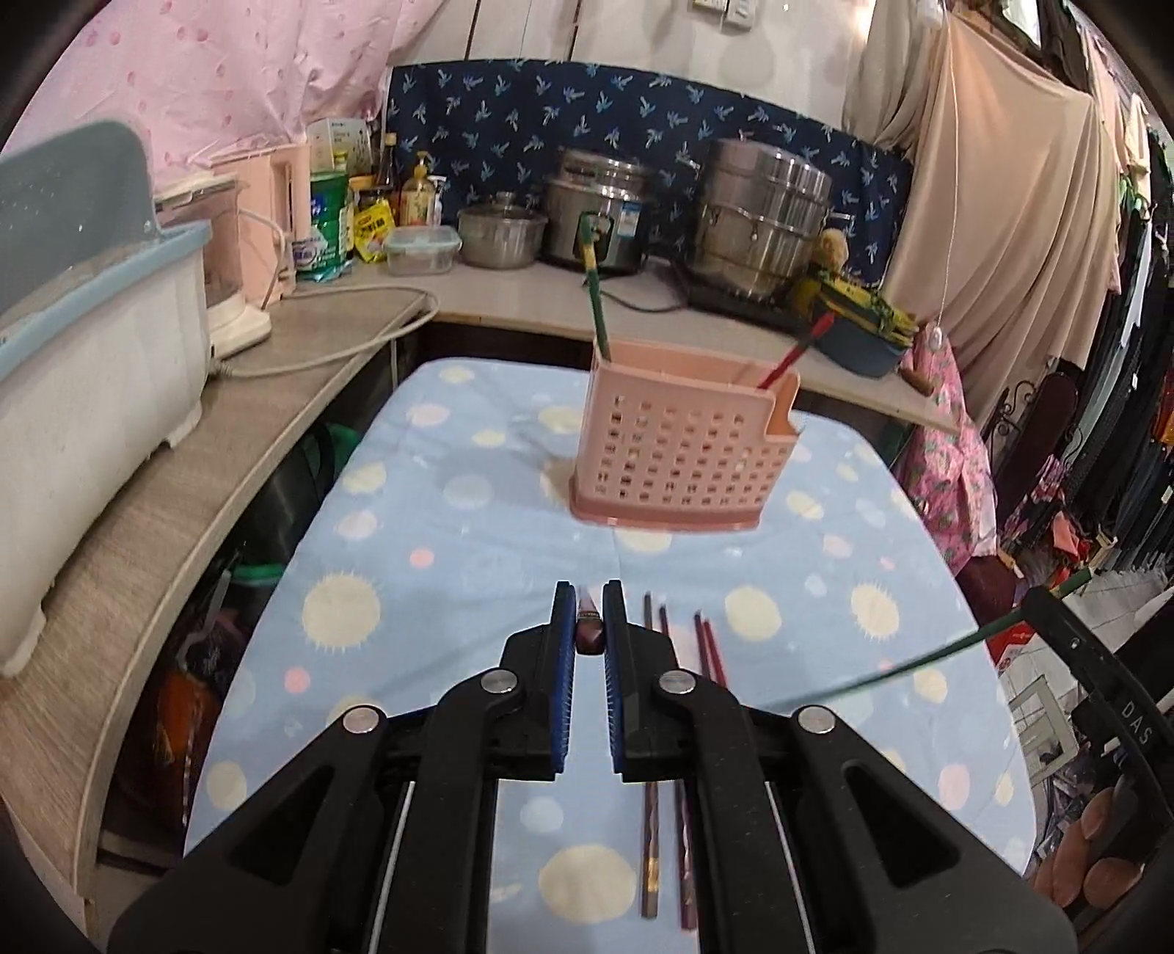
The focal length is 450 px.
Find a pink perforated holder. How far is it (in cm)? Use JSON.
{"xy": [680, 459], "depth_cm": 35.8}
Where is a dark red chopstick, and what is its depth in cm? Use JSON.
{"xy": [588, 636], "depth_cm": 11.1}
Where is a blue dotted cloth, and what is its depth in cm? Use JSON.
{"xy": [455, 559], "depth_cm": 33.6}
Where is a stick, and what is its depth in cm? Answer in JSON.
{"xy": [902, 671], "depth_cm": 30.0}
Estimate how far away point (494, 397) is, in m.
0.53
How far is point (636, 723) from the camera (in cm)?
6.8
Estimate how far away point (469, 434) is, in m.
0.46
